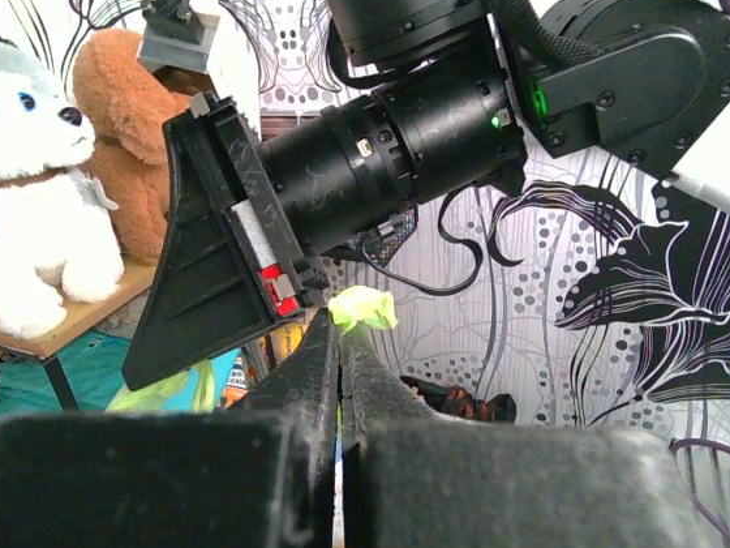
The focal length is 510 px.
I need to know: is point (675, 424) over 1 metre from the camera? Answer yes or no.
no
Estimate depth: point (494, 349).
approximately 0.812 metres
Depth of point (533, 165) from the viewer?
approximately 0.646 metres
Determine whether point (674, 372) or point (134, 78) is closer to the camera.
point (134, 78)
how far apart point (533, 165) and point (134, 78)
approximately 0.468 metres
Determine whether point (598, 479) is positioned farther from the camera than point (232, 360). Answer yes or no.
no
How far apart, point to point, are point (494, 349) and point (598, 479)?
approximately 0.808 metres
